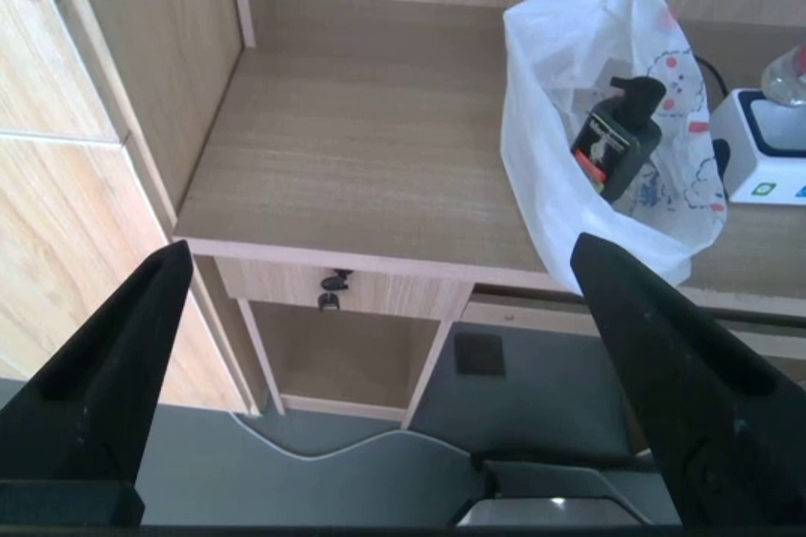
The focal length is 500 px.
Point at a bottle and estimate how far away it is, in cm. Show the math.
Pixel: (620, 137)
Edges: (590, 113), (652, 153)
Size in the image = √((652 − 590)² + (153 − 113)²) = 74 px
True size ≈ 6.8 cm
Distance from the camera = focal length × true size / size in the image = 500 × 6.8 / 74 = 45.9 cm
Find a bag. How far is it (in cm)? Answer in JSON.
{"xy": [585, 39], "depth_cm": 58.9}
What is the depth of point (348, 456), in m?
1.096
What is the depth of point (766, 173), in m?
0.505
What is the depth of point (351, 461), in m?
1.090
